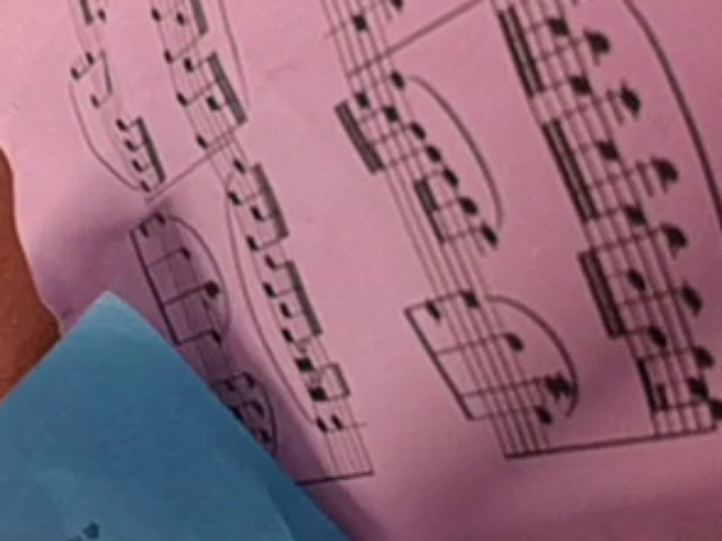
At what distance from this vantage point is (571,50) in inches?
2.60

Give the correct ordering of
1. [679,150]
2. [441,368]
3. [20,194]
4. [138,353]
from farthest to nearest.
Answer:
[20,194] → [138,353] → [441,368] → [679,150]

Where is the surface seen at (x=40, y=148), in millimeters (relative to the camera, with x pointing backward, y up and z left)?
(-132, 21, 54)

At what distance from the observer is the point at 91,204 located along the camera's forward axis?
0.410 ft

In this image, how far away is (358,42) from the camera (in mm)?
82

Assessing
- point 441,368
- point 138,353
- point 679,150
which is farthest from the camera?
point 138,353

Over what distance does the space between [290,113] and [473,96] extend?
0.98 inches

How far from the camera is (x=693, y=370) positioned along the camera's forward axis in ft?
0.22

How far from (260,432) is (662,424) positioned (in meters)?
0.06

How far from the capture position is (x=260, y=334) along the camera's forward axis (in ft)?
0.34

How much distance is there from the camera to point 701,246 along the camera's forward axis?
0.06 m

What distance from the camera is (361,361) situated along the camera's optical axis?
0.09 m

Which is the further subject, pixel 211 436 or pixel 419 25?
pixel 211 436

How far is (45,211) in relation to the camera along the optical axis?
0.14 meters

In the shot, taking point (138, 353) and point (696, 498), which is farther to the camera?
point (138, 353)

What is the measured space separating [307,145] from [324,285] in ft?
0.05

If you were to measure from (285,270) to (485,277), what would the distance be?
0.03 meters

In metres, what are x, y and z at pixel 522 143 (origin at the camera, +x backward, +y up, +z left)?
(-0.072, 0.011, -0.014)

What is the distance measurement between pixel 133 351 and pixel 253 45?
44 millimetres

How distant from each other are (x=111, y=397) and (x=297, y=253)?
3.3cm

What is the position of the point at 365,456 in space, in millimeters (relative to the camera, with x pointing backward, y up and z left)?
(-98, -22, -1)

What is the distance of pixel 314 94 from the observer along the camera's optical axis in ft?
0.29

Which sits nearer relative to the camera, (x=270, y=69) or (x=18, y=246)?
(x=270, y=69)
